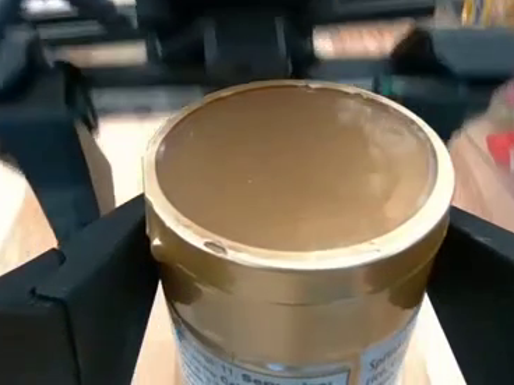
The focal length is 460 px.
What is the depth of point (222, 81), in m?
0.138
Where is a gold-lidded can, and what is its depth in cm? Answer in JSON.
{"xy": [299, 169], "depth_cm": 9.1}
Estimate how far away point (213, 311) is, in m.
0.076
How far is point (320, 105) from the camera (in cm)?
10.2
